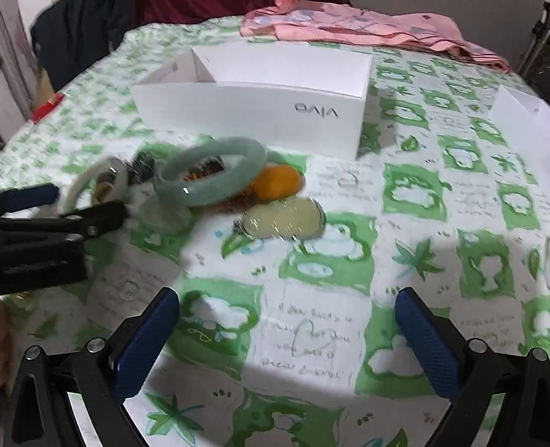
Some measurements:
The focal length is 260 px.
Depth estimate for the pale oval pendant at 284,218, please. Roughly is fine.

Its depth is about 14 centimeters.

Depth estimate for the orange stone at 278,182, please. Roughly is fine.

Its depth is about 15 centimeters.

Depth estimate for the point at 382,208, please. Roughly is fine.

Its depth is about 14 centimeters.

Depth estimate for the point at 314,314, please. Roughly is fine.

Its depth is about 11 centimeters.

